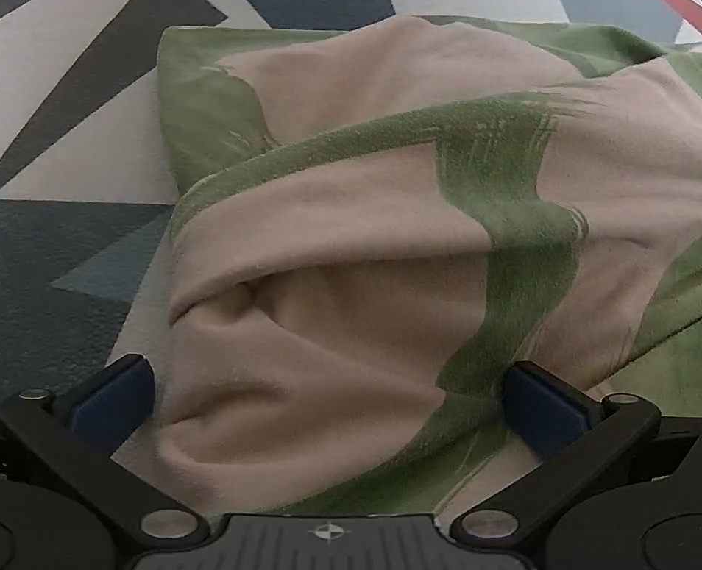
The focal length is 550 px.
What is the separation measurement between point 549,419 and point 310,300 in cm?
6.3

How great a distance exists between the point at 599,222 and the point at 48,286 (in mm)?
175

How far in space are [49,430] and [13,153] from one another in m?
0.16

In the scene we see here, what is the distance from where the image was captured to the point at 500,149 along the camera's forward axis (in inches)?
5.66

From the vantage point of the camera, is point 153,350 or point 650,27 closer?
point 153,350

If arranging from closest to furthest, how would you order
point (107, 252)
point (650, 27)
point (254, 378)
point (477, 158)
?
point (254, 378) → point (477, 158) → point (107, 252) → point (650, 27)

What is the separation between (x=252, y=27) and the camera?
0.23m

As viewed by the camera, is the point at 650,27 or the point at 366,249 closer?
the point at 366,249

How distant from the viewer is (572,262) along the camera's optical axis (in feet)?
0.47

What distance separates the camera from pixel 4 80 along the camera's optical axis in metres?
0.21

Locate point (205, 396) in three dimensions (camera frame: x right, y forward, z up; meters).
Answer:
(-0.033, 0.123, -0.026)

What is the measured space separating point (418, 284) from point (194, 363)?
58mm

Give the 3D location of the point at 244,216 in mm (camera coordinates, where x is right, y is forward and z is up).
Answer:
(-26, 134, 17)

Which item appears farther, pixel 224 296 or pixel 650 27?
pixel 650 27

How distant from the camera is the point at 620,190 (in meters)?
0.15

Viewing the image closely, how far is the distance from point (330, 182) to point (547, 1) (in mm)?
217

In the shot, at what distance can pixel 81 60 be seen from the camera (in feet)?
0.70

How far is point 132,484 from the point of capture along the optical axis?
0.07 metres

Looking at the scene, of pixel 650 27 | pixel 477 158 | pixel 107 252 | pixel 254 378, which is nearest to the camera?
pixel 254 378

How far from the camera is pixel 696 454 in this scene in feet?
0.24

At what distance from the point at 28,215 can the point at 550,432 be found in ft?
0.60

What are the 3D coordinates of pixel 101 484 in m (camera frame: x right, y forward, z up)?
(-0.035, 0.069, -0.029)

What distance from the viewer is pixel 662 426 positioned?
9.0 centimetres
